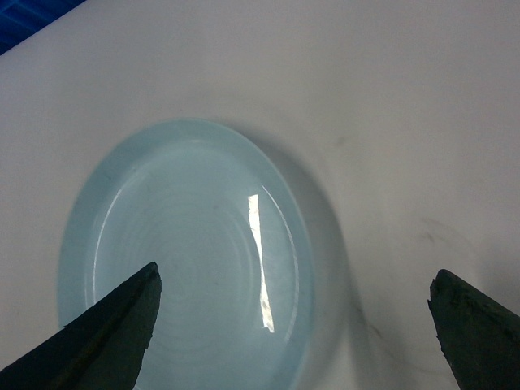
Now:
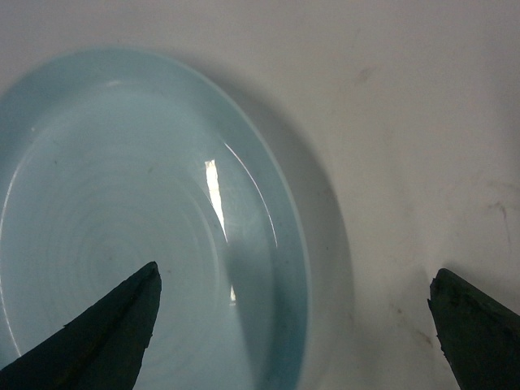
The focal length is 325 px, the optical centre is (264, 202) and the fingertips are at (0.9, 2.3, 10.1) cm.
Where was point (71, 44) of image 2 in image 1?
[152, 118]
